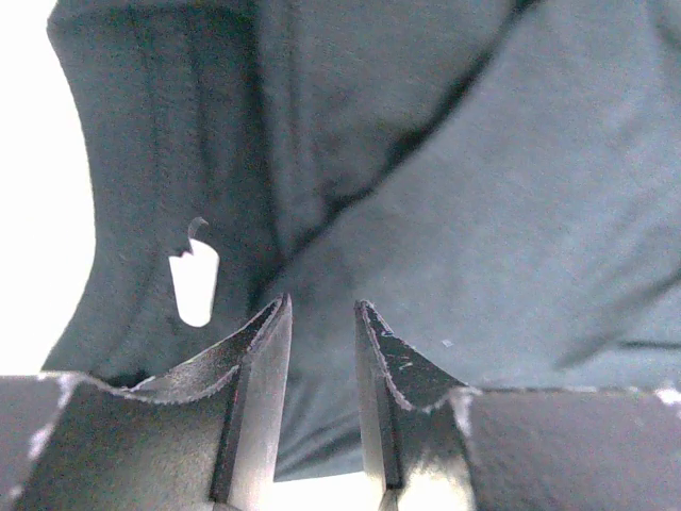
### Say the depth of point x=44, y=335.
0.141 m

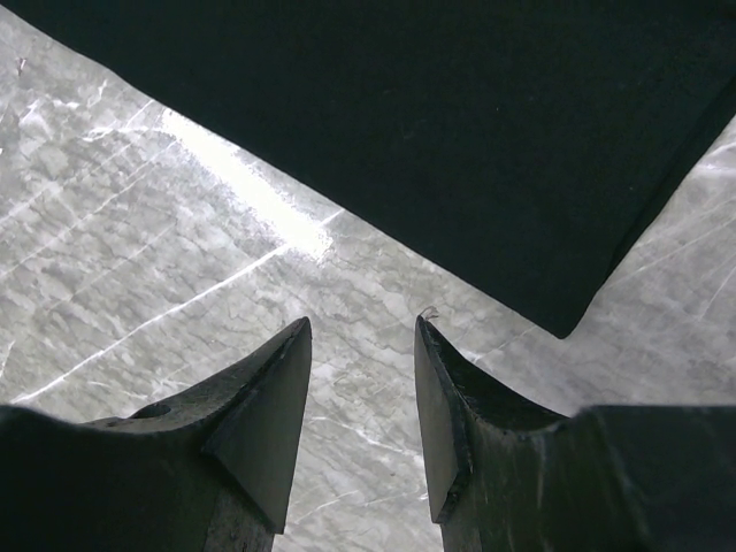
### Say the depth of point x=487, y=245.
0.210 m

